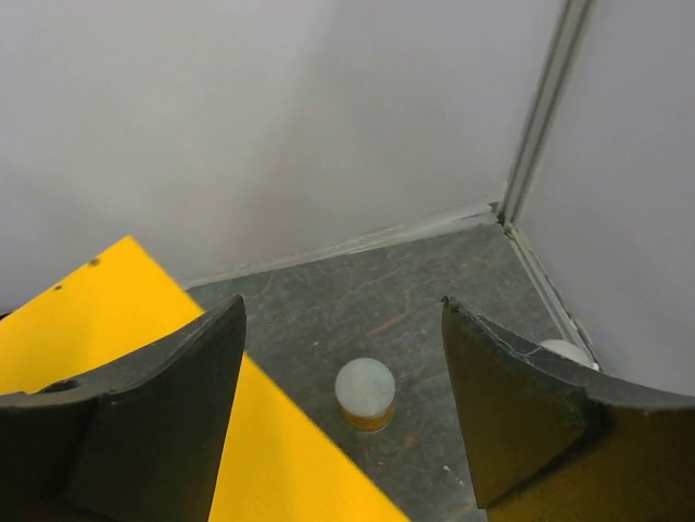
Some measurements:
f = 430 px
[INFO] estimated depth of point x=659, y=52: 42.9 cm
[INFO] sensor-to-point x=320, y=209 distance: 69.5 cm
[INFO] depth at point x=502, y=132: 66.4 cm
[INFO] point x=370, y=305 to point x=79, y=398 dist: 64.9 cm
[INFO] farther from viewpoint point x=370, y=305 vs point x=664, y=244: Point x=370, y=305
